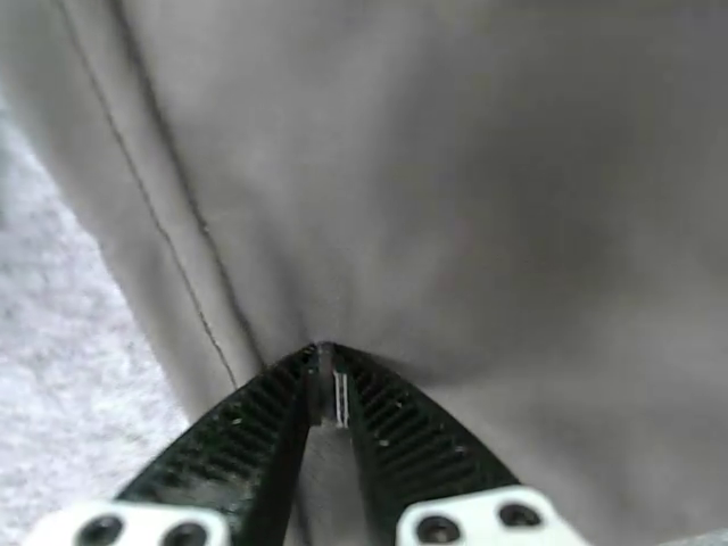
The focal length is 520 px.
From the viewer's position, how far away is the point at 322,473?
12.5 centimetres

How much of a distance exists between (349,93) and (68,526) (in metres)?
0.080

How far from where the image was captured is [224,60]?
0.089m

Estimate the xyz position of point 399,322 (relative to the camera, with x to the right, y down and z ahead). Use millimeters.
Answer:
(10, 12, 113)

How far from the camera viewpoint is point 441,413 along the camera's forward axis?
0.316 ft

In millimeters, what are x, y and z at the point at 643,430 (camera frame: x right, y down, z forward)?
(68, 38, 122)

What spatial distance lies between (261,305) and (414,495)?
51 millimetres

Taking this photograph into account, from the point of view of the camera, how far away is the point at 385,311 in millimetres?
112

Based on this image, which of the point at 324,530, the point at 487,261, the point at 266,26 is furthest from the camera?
the point at 324,530

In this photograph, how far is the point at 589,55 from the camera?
8.8cm

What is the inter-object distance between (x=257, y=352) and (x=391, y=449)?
4.1cm

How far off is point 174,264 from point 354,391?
44 mm

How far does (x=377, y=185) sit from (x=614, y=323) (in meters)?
0.062

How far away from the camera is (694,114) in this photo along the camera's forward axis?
0.092 m

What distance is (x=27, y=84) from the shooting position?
8.5 cm

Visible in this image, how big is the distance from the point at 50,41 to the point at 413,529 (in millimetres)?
91

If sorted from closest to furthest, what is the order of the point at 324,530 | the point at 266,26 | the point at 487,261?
the point at 266,26 → the point at 487,261 → the point at 324,530

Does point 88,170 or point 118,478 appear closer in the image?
point 88,170

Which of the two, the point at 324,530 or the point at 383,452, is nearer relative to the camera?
the point at 383,452

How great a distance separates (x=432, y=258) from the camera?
108mm

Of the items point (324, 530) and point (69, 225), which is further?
point (324, 530)

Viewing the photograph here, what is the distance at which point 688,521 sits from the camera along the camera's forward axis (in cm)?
12.7

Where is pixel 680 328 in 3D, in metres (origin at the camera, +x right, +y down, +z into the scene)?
(0.072, 0.013, 0.114)
